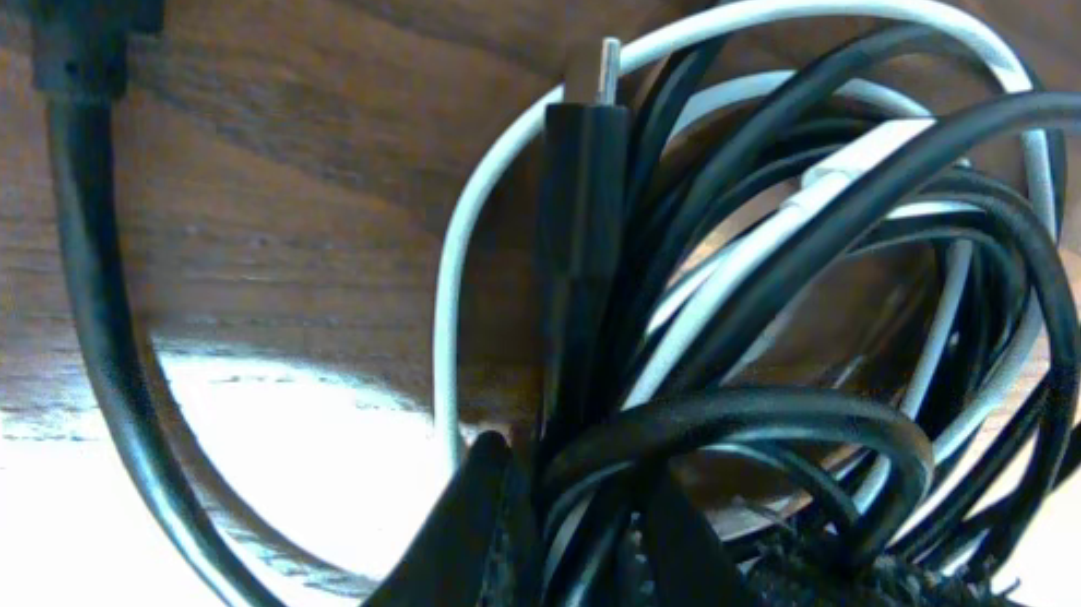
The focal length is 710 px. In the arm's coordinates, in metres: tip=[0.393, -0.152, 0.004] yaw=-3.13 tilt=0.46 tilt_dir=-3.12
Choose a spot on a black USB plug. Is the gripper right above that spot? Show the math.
Black USB plug: at (588, 121)
Where the gripper would land: (525, 414)
Error right in the image ≈ 0.003 m
Error up in the image ≈ 0.049 m
Image right, in the arm's axes = (cos(yaw), sin(yaw)) = (cos(-3.13), sin(-3.13)) = (-1.000, -0.012)
Image up, in the arm's axes = (-sin(yaw), cos(yaw)) = (0.012, -1.000)
Move = error right × image right + error up × image up = 0.003 × (-1.000, -0.012) + 0.049 × (0.012, -1.000) = (-0.002, -0.049) m
Target = tip + move = (0.393, -0.152) + (-0.002, -0.049) = (0.391, -0.201) m
Length of the move = √((-0.002)² + (-0.049)²) = 0.049 m
Lined up (within 0.02 m)? 0.049 ≥ 0.02, so no
